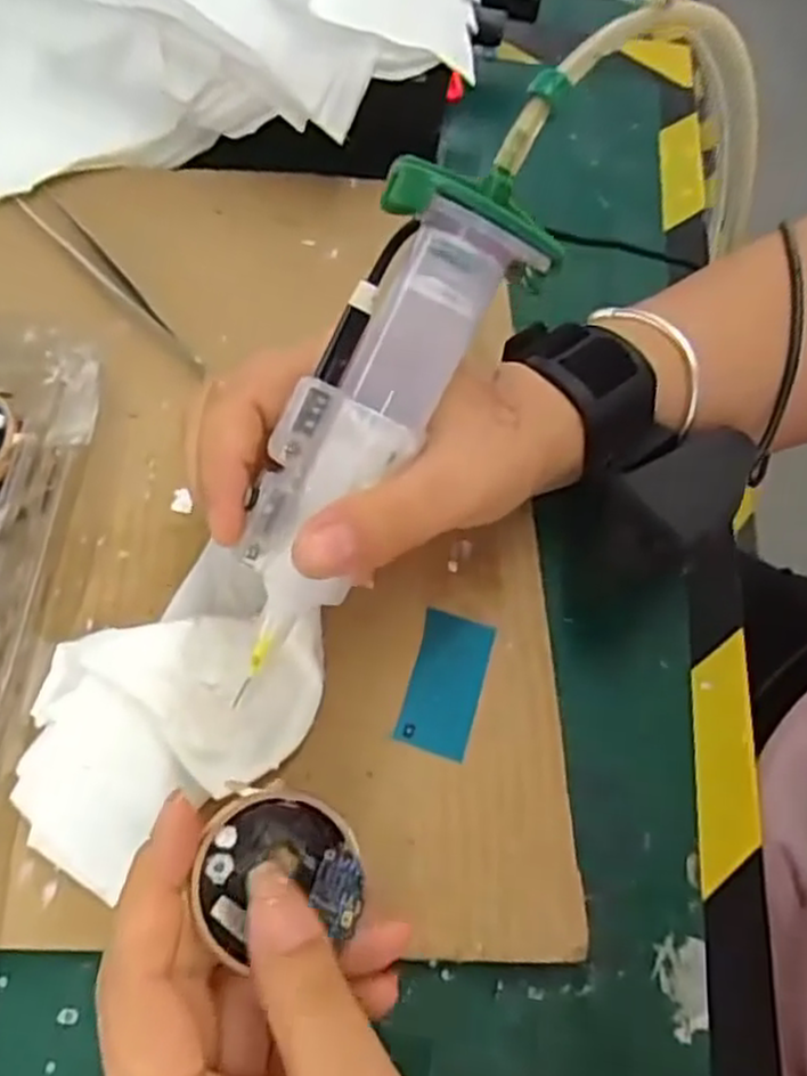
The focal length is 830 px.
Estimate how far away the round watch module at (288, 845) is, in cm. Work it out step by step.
Edges: (246, 786), (246, 974)
True span ≈ 4.7 cm
Apparent span = 974 − 786 = 188 px
Distance from the camera = focal length × true span / apparent span = 830 × 4.7 / 188 = 20.8 cm
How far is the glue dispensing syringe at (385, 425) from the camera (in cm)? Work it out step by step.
Edges: (536, 225), (235, 705)
True span ≈ 15.4 cm
Apparent span = √((536 − 235)² + (705 − 225)²) = 567 px
Distance from the camera = focal length × true span / apparent span = 830 × 15.4 / 567 = 22.5 cm
